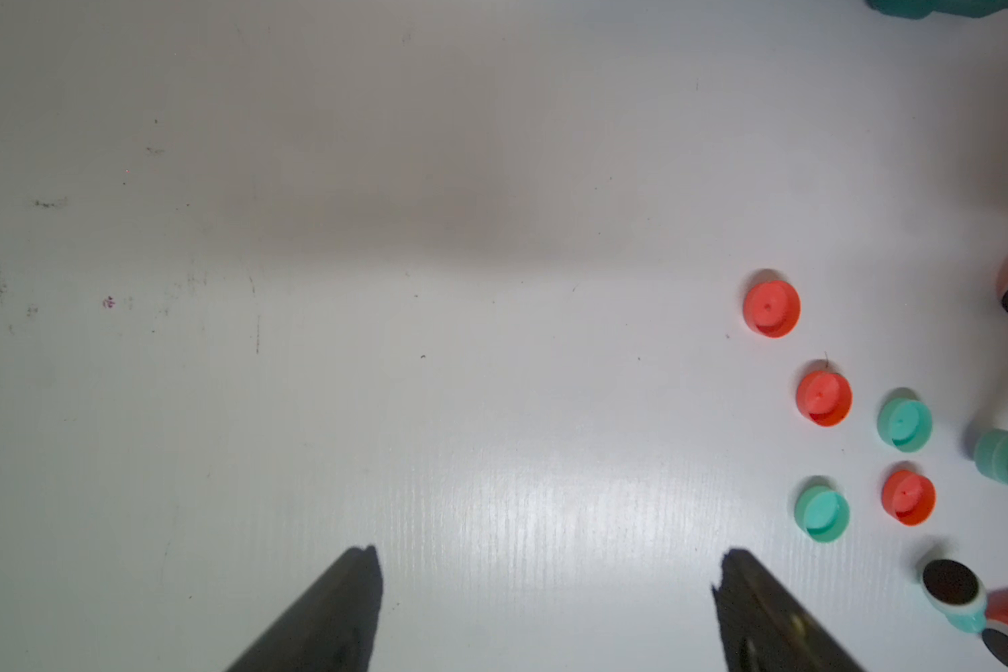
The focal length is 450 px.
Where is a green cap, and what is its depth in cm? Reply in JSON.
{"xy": [906, 415], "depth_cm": 24.1}
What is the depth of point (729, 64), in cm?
21.4
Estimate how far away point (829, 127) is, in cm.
22.4
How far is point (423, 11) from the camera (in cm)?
19.4
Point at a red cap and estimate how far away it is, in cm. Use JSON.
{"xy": [772, 303], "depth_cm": 22.4}
